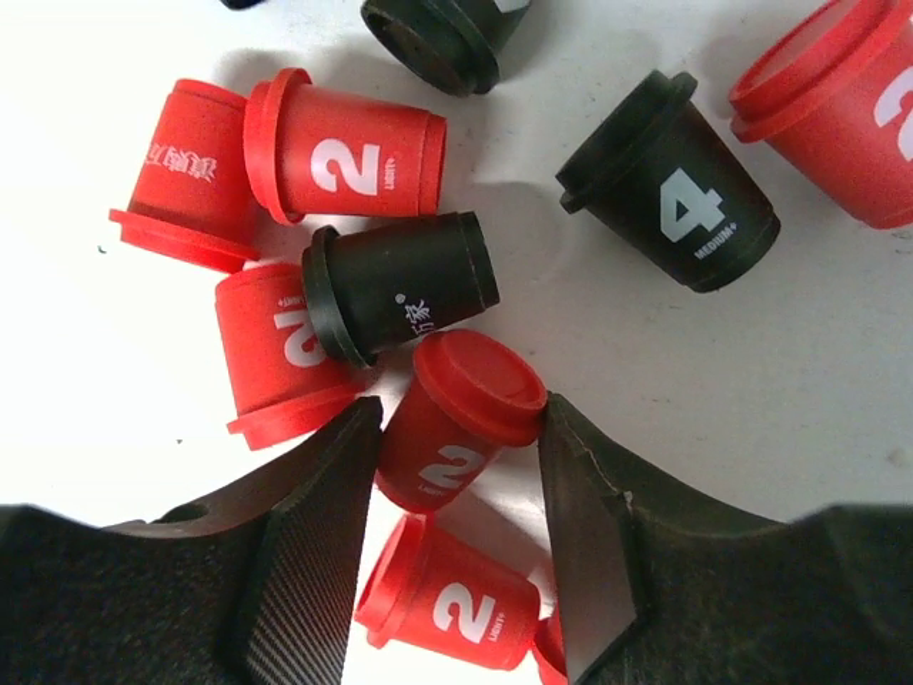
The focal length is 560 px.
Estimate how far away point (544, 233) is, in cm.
14.5
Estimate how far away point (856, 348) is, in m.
0.136
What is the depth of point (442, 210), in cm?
14.9
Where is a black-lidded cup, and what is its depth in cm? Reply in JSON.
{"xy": [658, 177], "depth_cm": 11.0}
